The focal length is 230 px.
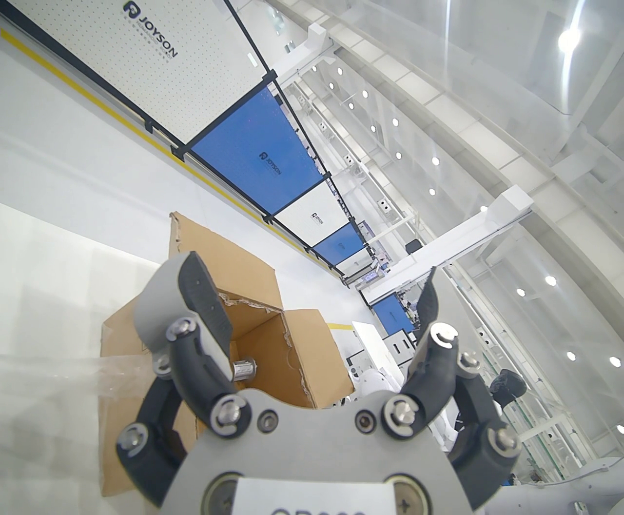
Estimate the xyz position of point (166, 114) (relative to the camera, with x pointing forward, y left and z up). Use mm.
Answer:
(1946, 1319, 1256)

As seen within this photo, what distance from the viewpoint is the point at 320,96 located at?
978.6 cm

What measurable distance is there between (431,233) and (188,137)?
8.760 m

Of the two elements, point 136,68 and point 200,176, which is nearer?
point 136,68

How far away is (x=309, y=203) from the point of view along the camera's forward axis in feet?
12.223

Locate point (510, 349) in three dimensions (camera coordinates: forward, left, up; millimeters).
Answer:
(8054, -6977, -3330)

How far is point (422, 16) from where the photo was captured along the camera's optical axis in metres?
5.969

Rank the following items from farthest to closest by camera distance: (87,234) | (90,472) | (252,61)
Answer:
(252,61) > (87,234) > (90,472)

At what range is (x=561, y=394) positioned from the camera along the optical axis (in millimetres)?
6978

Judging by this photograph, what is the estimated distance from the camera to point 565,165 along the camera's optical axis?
224.18 inches

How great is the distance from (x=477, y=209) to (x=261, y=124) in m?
8.373

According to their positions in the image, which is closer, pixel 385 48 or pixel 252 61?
pixel 252 61

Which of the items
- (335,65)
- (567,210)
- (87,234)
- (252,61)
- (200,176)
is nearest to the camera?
(87,234)

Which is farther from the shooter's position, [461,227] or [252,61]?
[461,227]

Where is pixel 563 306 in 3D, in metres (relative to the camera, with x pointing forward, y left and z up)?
(6.798, -7.778, -1.534)

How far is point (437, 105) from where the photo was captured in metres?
7.188

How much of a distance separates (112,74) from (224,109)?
84.6cm

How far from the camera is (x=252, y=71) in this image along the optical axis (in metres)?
1.944

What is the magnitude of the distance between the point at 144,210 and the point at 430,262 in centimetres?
754.3

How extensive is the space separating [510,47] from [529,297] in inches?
304.97

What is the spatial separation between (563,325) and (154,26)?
11356mm

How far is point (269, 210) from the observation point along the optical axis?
3.534 metres

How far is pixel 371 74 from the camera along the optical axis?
28.144 feet
